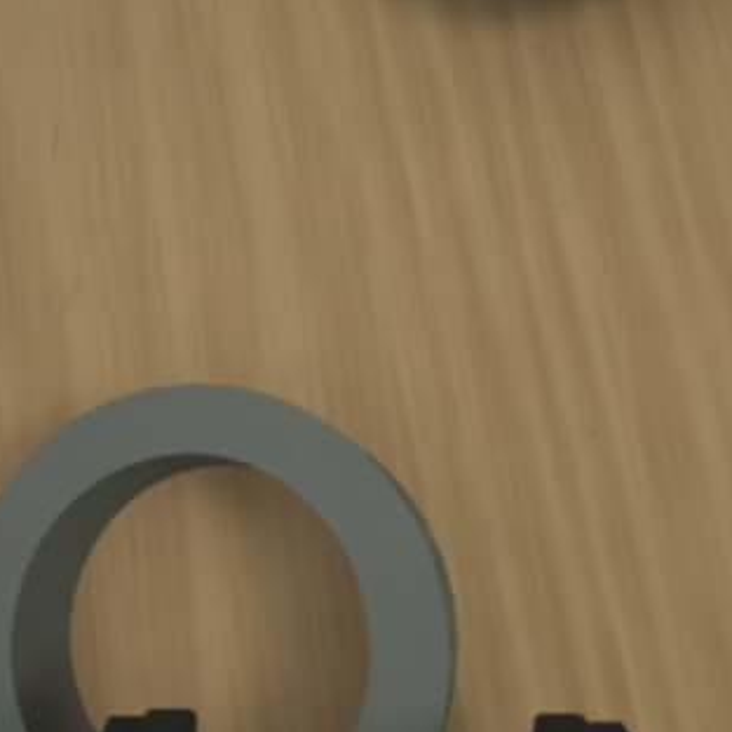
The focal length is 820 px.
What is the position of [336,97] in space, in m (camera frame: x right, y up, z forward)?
(-0.008, 0.065, 0.202)

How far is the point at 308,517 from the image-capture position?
181 mm

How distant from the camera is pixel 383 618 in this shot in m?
0.150

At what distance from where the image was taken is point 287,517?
0.182 meters

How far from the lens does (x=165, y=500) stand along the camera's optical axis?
0.615 ft

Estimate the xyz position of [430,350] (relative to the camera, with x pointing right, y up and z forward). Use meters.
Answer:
(0.014, 0.003, 0.185)

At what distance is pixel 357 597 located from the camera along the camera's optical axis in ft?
0.575

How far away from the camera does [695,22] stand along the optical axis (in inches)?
7.51

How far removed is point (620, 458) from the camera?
17.3cm

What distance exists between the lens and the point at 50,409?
198 millimetres

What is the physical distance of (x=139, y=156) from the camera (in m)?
0.209
